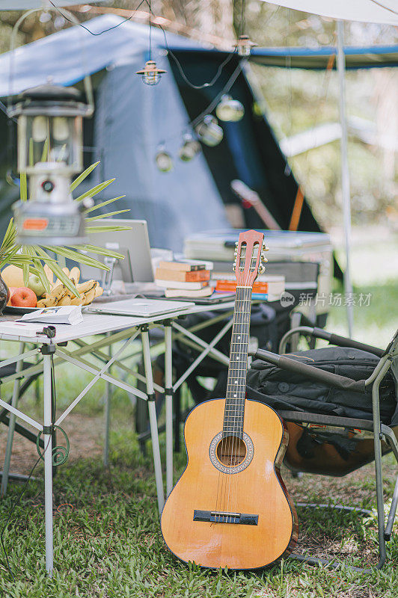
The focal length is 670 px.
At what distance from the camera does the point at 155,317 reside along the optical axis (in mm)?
2494

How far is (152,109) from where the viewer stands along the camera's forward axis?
5.39 m

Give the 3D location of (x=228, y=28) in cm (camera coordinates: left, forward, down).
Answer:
(-55, 1245, -504)

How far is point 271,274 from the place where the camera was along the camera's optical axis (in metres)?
3.85

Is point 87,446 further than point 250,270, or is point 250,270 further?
point 87,446

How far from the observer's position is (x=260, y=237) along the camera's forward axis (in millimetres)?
2596

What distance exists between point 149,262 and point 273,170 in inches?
144

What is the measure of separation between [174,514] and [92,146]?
3592 mm

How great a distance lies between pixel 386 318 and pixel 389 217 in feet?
29.0

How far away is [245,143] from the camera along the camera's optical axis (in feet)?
20.9

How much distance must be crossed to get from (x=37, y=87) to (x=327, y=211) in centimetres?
1466

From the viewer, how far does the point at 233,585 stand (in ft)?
6.86

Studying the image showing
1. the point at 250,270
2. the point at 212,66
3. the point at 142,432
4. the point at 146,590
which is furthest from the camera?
the point at 212,66

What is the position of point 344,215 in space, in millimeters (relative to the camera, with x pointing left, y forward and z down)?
(-949, 4371, -544)

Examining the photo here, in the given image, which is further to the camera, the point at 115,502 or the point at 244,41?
the point at 244,41

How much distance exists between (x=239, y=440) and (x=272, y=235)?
7.81ft

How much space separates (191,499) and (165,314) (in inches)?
27.7

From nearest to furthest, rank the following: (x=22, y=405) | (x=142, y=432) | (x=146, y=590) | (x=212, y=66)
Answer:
(x=146, y=590) < (x=142, y=432) < (x=22, y=405) < (x=212, y=66)

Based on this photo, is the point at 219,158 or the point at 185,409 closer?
the point at 185,409

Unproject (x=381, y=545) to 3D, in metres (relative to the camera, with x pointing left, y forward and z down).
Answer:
(-0.62, 2.26, 0.83)

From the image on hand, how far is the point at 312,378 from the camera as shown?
91.0 inches

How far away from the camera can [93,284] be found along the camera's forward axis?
9.02ft

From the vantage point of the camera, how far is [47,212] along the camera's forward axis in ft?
5.08
